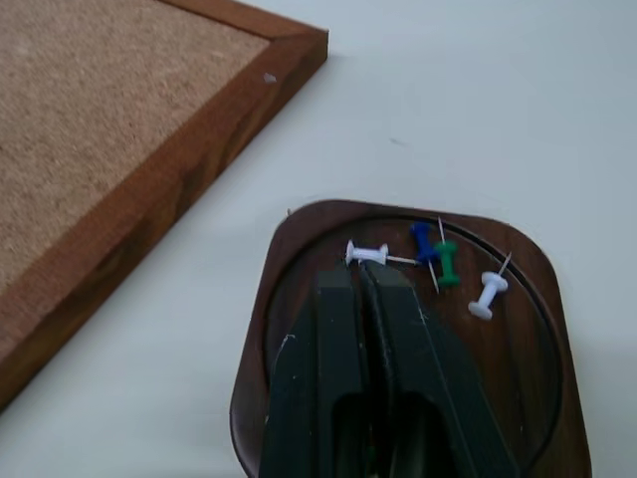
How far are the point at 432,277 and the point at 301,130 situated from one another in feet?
0.285

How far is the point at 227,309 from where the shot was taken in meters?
0.130

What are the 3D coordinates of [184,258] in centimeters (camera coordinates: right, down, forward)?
(-4.5, 0.7, 13.9)

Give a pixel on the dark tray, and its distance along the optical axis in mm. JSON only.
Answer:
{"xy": [300, 240], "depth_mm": 134}

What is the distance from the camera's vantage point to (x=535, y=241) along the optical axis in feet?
0.494

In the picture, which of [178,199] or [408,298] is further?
[178,199]

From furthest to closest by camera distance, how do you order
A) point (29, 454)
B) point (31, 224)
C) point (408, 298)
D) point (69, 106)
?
point (69, 106) > point (31, 224) > point (29, 454) > point (408, 298)

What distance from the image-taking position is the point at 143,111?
0.162 m

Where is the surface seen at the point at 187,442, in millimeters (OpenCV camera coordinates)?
(-35, 57, 109)

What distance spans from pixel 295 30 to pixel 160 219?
11.6cm

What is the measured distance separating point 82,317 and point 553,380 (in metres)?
0.146

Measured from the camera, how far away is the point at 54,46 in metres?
0.184

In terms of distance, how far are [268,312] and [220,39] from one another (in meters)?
0.140

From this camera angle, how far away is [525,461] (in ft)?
0.342

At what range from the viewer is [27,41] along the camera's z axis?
0.609 ft

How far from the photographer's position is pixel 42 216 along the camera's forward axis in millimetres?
133

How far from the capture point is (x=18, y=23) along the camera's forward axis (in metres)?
0.193

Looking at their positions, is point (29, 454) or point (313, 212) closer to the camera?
point (29, 454)
